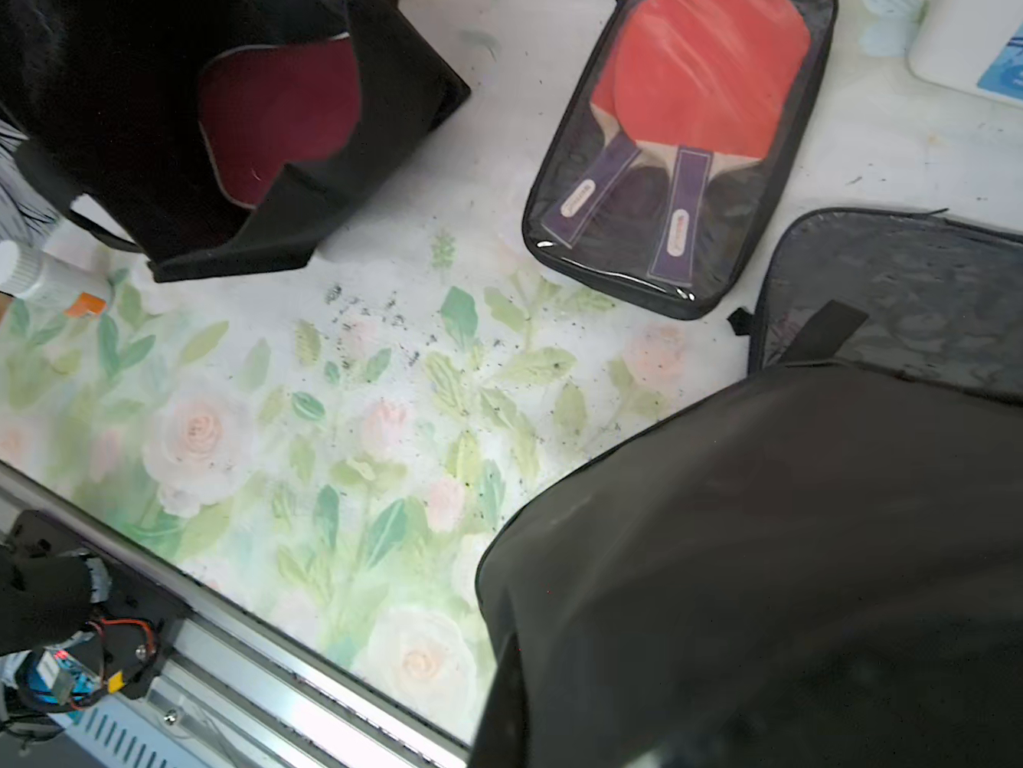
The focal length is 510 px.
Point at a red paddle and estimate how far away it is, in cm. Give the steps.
Location: (713, 41)
Endpoints: (614, 93), (768, 151)
Size in the image = sqrt((768 - 614)^2 + (151 - 93)^2) = 165 px
Physical size ≈ 12.7 cm
Distance from the camera = focal length * physical size / size in the image = 510 * 12.7 / 165 = 39.3 cm
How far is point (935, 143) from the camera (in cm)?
38.4
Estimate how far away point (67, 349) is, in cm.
49.4
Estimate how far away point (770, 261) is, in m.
0.361
